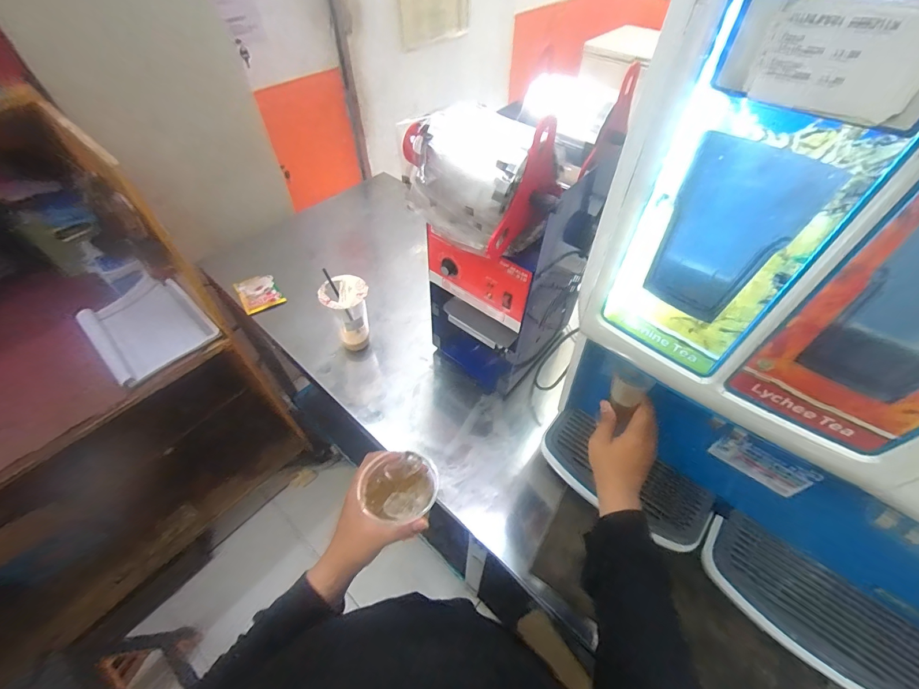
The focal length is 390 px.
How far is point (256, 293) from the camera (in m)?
0.917
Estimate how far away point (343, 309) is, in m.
0.767
